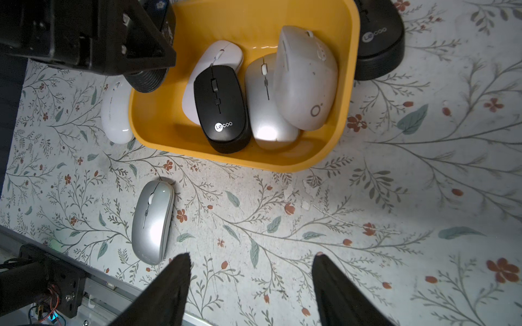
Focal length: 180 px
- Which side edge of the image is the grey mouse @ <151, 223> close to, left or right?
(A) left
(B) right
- A
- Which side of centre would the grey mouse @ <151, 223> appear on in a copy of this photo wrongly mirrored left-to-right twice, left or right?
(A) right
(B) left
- B
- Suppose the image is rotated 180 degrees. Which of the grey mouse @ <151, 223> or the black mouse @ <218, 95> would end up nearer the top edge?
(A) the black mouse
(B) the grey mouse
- B
